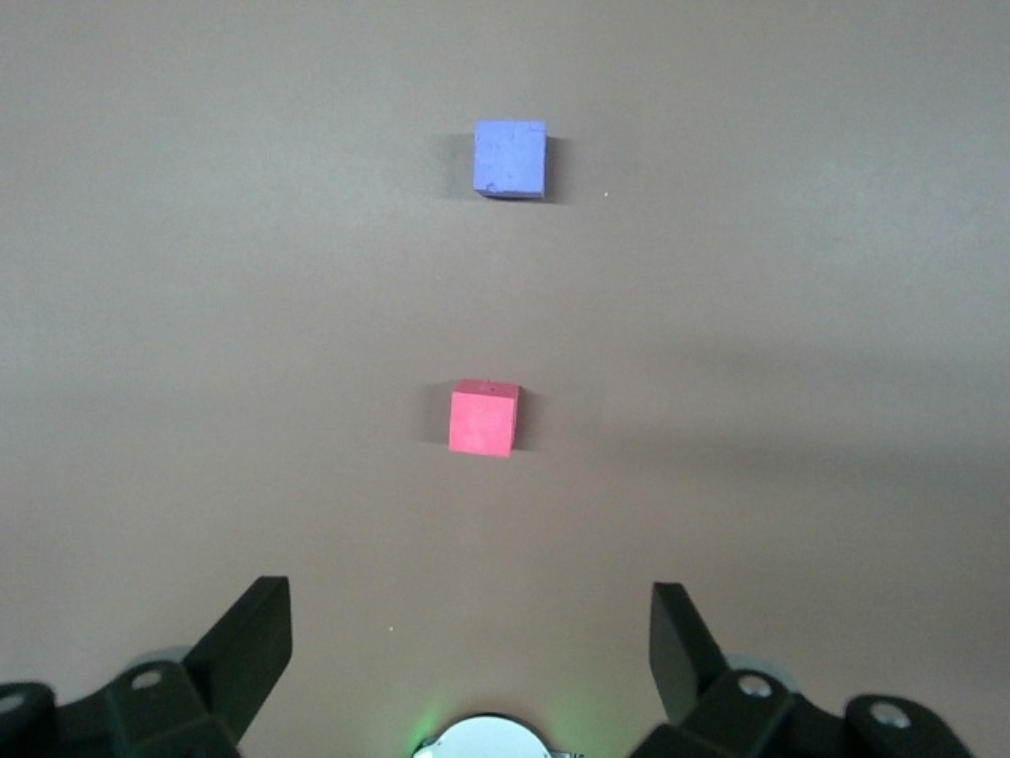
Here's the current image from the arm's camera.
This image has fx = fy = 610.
Checking: how far is the red-pink cube from my camera right now?
0.581 m

From where this photo was taken, how far away is the block at (510,149)?
0.530 m

Measure the width of the block at (510,149) from the image.
0.061 m

